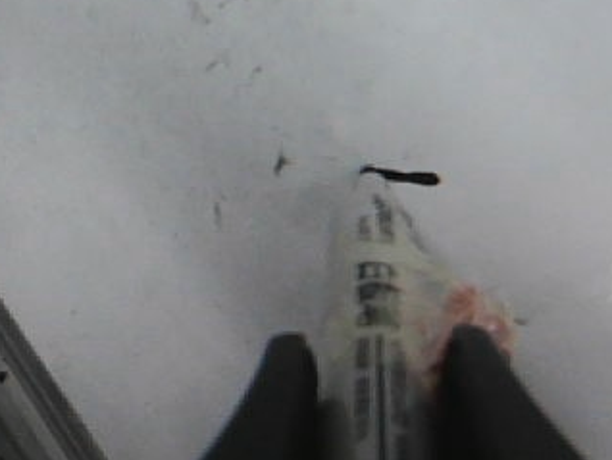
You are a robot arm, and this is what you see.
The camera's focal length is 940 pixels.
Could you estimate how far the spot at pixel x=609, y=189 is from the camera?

It's about 0.173 metres away.

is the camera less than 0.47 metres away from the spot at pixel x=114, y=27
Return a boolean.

True

